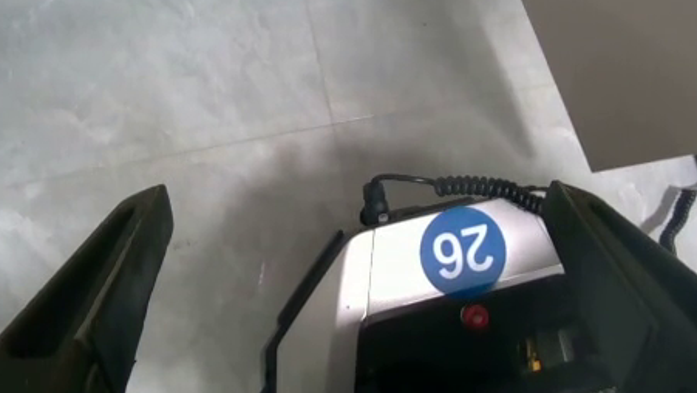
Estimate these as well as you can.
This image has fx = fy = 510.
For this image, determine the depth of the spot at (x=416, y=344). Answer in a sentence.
The spot at (x=416, y=344) sits about 45.2 cm away.
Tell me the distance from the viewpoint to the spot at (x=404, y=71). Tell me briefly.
Around 73.1 cm.
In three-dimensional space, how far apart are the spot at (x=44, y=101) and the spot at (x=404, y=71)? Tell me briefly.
Approximately 48.5 cm.
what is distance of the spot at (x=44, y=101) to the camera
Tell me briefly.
Approximately 60.7 cm.
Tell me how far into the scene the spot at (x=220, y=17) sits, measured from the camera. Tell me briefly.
Roughly 66.9 cm.
